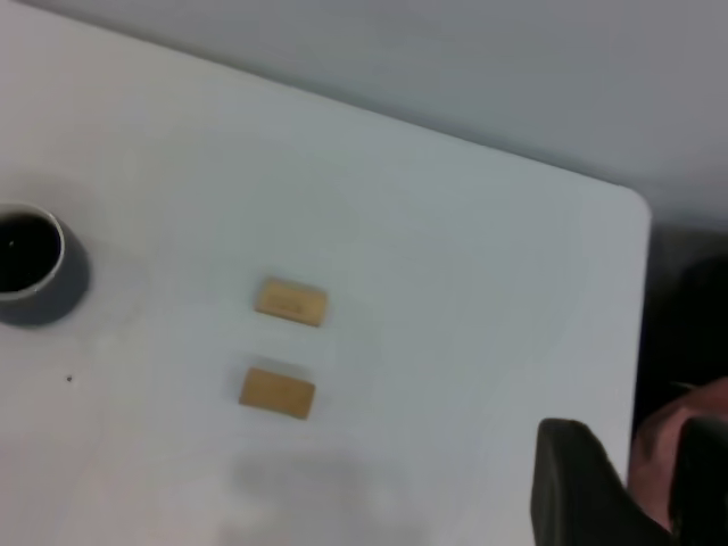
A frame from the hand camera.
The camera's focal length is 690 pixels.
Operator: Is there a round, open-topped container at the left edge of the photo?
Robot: Yes, there is.
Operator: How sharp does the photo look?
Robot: The photo looks slightly soft and blurry rather than crisp.
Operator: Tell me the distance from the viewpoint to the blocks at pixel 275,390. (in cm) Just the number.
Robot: 59.3
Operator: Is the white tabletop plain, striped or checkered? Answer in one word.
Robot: Plain
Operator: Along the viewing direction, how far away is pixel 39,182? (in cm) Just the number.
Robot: 63.1
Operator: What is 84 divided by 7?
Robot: 84 divided by 7 is 12.
